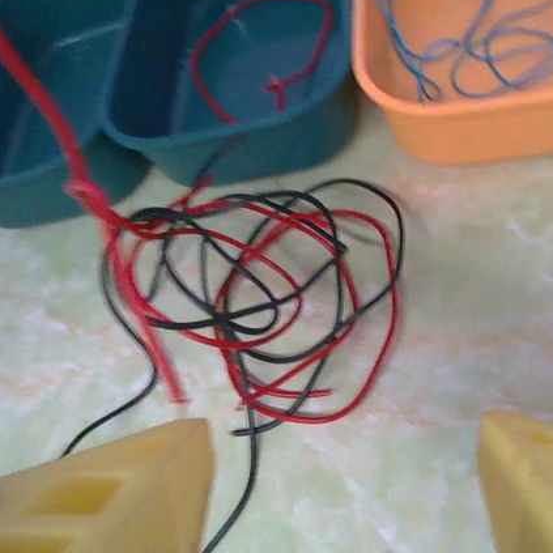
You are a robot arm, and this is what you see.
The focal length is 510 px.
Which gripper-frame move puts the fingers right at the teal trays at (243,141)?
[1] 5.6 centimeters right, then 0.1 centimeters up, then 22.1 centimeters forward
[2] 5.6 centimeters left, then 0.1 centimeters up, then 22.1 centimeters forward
2
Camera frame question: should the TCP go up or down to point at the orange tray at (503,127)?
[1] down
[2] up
2
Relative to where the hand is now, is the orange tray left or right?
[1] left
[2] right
2
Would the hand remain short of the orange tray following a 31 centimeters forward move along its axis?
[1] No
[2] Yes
1
